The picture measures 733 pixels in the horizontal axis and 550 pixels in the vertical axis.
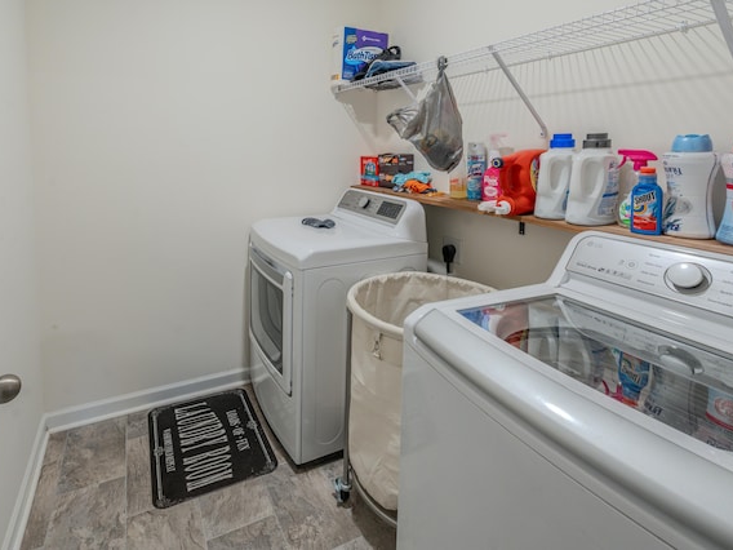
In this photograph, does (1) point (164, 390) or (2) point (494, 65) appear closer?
(2) point (494, 65)

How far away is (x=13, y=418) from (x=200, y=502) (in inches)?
27.8

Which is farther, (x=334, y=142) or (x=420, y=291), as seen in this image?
(x=334, y=142)

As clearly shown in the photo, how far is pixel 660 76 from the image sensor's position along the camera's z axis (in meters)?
1.25

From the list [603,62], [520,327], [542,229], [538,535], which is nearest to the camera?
[538,535]

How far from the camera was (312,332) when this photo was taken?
178 cm

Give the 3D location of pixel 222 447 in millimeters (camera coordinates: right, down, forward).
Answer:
(-640, 767, 2023)

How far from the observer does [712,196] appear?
1142mm

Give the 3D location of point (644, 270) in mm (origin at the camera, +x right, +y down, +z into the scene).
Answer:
(634, -10, 1017)

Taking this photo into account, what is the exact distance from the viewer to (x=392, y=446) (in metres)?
1.44

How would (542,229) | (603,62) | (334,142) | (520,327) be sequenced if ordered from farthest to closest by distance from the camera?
(334,142) → (542,229) → (603,62) → (520,327)

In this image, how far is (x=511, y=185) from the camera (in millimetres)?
1578

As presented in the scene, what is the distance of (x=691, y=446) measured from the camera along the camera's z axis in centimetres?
55

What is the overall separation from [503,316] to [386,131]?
183cm

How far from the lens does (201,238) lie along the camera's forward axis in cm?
232

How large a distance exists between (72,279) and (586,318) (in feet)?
6.99

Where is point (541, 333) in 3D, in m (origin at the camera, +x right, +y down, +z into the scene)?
(0.38, 0.13, 0.96)

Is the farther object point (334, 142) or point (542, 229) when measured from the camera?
point (334, 142)

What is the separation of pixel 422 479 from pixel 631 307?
2.01 ft

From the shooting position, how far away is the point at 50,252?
202cm

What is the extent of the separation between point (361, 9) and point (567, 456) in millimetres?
2551

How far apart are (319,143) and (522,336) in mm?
1868

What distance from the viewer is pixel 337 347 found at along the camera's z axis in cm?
184
